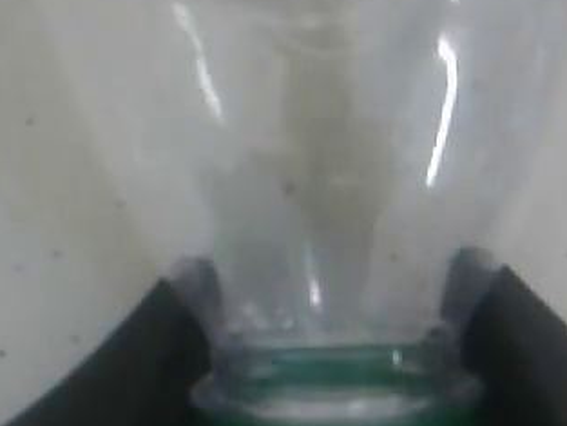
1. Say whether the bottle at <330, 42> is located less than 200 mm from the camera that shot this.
yep
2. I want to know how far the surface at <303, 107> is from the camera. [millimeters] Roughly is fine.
124 mm
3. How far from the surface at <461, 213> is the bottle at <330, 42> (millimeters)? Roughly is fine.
31 mm
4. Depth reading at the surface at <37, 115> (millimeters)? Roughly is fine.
132 mm
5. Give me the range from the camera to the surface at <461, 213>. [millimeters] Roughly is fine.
128 mm
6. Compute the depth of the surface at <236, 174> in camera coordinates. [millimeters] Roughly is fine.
128 mm
